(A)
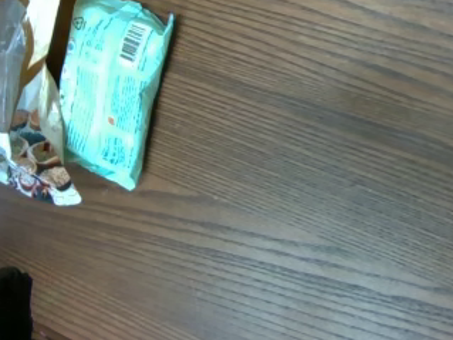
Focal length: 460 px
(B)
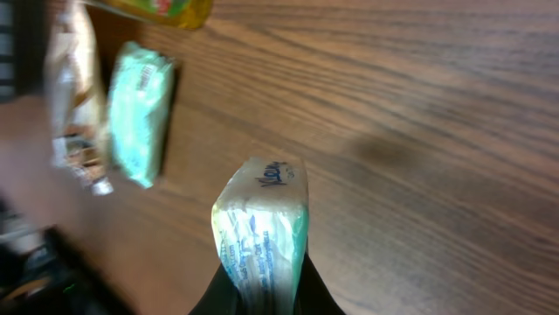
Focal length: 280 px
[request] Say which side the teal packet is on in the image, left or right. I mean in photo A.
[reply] Left
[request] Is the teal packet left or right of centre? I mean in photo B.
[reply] Left
